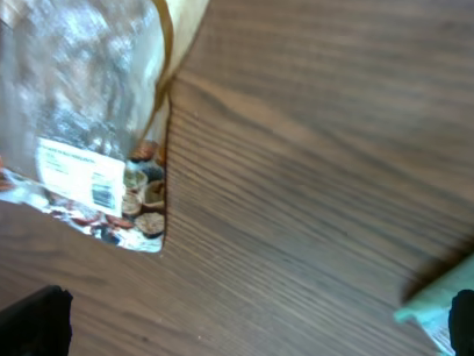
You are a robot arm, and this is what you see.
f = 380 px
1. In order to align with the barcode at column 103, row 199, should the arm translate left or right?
Left.
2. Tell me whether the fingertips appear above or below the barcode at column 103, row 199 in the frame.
Below.
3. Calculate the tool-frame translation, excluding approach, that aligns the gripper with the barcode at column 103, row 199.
Left: 0.097 m; down: 0.035 m.
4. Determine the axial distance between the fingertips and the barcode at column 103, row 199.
0.118 m.
